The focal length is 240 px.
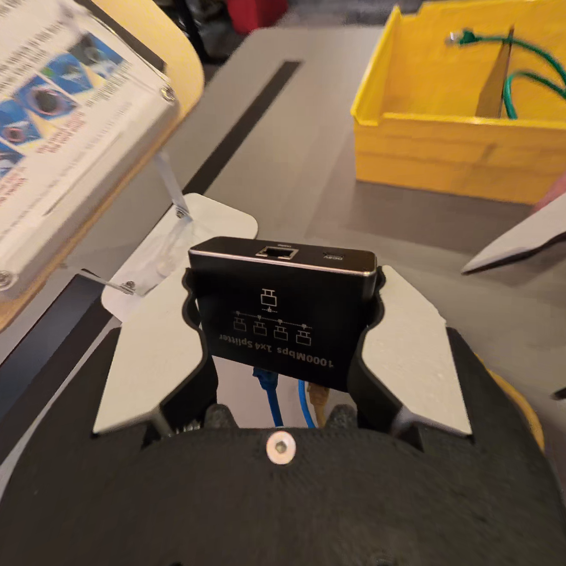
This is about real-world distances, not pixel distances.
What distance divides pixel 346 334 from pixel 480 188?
31.4cm

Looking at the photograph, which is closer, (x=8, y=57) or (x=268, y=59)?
(x=8, y=57)

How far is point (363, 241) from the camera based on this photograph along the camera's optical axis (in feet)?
1.023

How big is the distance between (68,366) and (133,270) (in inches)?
6.09

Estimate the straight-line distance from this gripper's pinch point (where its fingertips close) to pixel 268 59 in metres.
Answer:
0.616

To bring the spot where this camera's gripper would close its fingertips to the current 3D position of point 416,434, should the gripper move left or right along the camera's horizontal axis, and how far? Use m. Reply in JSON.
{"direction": "right", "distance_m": 0.031}

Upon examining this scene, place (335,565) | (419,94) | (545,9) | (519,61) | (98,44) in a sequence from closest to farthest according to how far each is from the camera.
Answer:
(335,565) → (98,44) → (545,9) → (519,61) → (419,94)

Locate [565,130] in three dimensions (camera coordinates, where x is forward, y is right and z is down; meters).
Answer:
(0.202, 0.240, -0.130)

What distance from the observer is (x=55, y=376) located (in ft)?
1.065

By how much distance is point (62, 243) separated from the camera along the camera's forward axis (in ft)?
0.591

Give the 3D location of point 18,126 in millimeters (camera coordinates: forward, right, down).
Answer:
(171, -191, -113)

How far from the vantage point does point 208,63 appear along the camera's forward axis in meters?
1.990

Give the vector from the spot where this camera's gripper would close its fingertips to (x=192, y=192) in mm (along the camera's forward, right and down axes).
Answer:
(270, -157, -147)

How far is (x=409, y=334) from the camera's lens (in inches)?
3.17

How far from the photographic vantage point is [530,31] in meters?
0.290

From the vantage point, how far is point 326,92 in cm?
44.2

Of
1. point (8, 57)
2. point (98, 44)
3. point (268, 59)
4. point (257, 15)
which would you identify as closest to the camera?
point (8, 57)

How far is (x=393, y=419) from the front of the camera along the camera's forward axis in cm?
6.1

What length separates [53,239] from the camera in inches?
6.71

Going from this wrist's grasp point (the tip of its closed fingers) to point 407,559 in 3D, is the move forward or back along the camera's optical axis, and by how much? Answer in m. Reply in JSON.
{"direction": "back", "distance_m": 0.106}

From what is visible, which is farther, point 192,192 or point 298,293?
point 192,192

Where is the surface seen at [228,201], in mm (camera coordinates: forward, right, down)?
(388, -89, -133)

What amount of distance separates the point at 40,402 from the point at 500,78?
695 mm

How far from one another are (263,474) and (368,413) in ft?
0.127

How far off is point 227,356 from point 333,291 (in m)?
0.068

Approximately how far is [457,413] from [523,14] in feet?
1.582

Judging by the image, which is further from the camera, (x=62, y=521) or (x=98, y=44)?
(x=98, y=44)
